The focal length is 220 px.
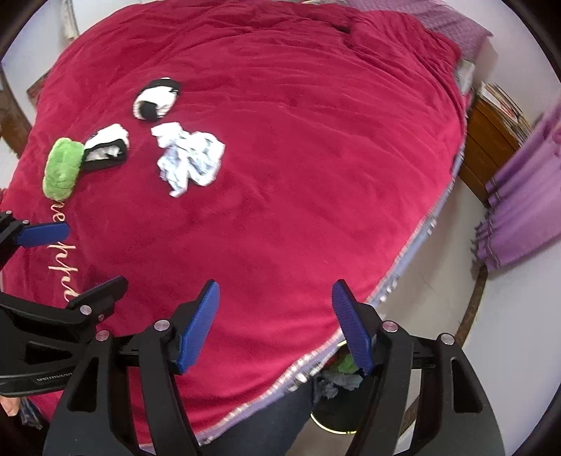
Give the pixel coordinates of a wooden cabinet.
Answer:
(491, 147)

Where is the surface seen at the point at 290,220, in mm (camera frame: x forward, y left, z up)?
(197, -13, 9)

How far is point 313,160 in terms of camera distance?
22.5 cm

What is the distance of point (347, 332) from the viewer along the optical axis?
0.287 ft

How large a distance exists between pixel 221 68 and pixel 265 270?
382 millimetres

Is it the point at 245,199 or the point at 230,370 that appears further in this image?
the point at 245,199

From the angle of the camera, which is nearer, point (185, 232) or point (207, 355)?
point (207, 355)

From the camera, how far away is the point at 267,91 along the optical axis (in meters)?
0.287

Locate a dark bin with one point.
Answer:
(337,407)

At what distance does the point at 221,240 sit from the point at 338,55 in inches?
19.57

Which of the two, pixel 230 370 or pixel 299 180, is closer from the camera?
pixel 230 370

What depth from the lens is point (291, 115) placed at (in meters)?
0.260

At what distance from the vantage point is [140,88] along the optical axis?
11.29 inches

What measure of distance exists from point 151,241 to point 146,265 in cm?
2.3

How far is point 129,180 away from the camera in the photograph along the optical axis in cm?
20.3

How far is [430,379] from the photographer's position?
0.172ft

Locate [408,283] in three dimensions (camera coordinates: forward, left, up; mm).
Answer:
(694, -504, -202)

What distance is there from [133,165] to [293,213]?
202mm

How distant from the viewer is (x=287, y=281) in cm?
17.7
